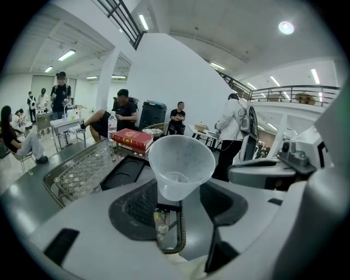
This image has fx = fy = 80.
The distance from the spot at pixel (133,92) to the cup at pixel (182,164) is 3.06 m.
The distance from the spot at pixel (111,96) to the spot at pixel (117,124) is 4.05 m.
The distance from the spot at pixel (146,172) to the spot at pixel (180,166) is 0.34 m.
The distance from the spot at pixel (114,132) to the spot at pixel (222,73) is 5.51 m.
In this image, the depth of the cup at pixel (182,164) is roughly 0.11 m.
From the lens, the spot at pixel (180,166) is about 0.11 m away.
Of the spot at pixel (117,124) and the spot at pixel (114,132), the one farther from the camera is the spot at pixel (117,124).
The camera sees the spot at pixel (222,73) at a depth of 3.46 m.
